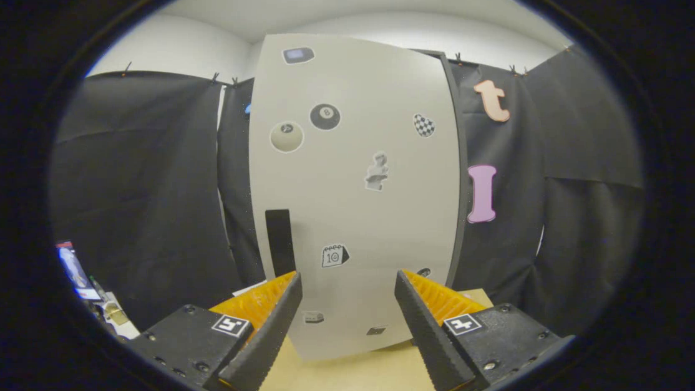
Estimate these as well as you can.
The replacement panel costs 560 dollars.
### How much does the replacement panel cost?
The replacement panel costs 560 dollars.

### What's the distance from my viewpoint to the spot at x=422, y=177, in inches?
12.5 inches.

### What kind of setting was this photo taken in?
It was taken indoors, in a space enclosed by dark hanging cloth with pale walls above.

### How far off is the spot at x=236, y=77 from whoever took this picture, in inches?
39.9 inches.

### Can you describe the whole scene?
A tall, pale panel decorated with various stickers stands in front of dark hanging cloth. Two gripper fingers reach in from the bottom of the view, and large letter shapes hang on the cloth to the right.

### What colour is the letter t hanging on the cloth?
Orange or peach

